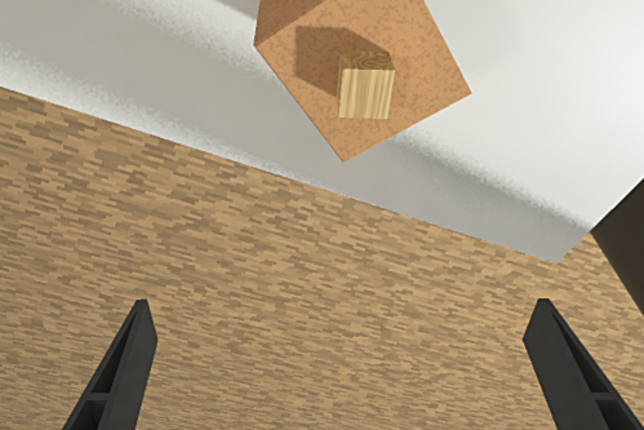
Which is closer to your fingertips, the box located at (352, 10) or the block located at (364, 84)?
block
